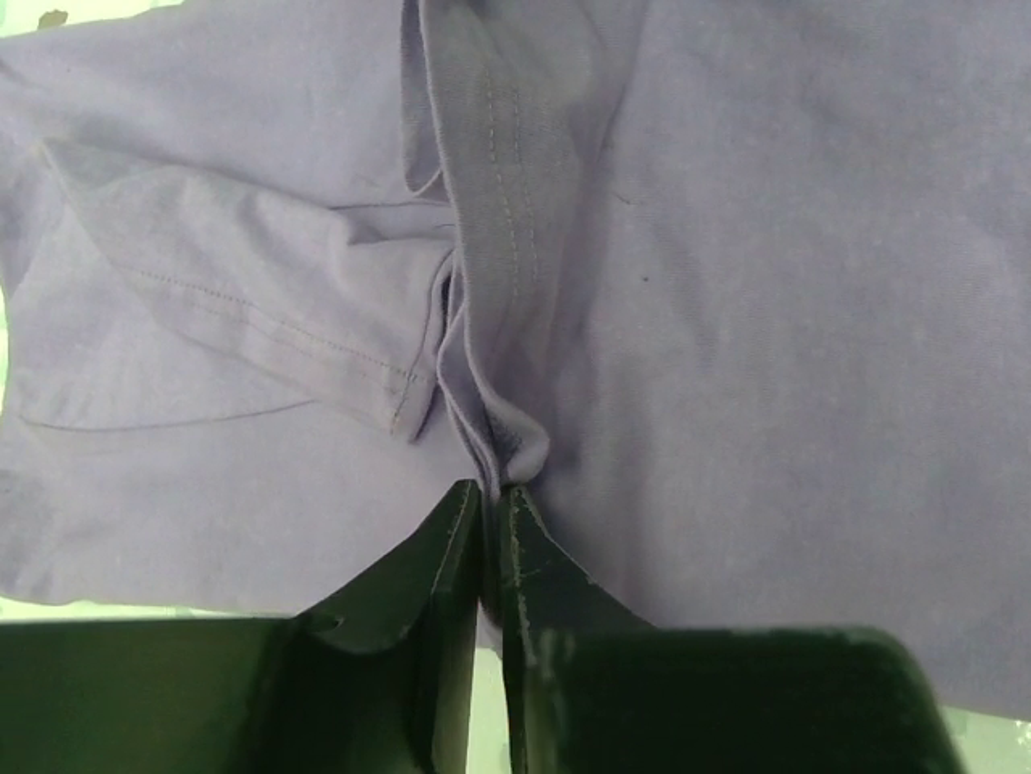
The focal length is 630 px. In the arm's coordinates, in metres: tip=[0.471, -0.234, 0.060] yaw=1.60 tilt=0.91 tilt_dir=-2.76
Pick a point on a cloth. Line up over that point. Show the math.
Cloth: at (699, 281)
Going straight down, the gripper lands at: (536, 480)
Error right in the picture ~ 0.042 m
Error up in the picture ~ 0.055 m
Picture right, in the arm's axes = (cos(yaw), sin(yaw)) = (cos(1.60), sin(1.60)) = (-0.029, 1.000)
Picture up, in the arm's axes = (-sin(yaw), cos(yaw)) = (-1.000, -0.029)
Move = error right * picture right + error up * picture up = 0.042 * (-0.029, 1.000) + 0.055 * (-1.000, -0.029) = (-0.056, 0.040) m
Target = tip + move = (0.471, -0.234) + (-0.056, 0.040) = (0.415, -0.194) m
Distance to move = sqrt((-0.056)**2 + 0.040**2) = 0.069 m
Already lined up (within 0.02 m)? 0.069 >= 0.02, so no
